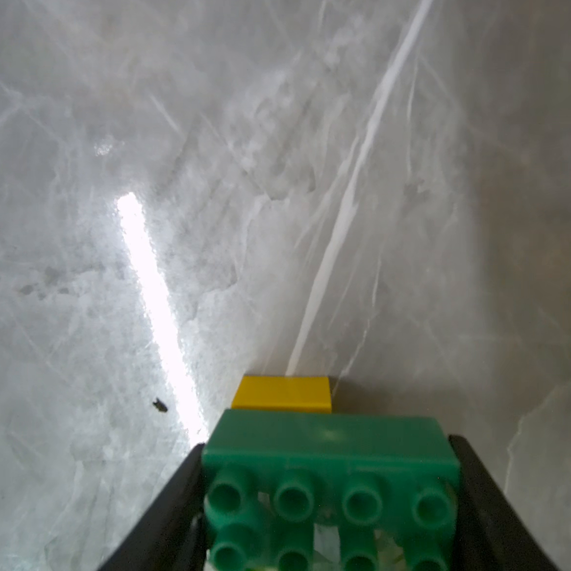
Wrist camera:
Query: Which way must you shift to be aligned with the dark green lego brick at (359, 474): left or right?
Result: Right
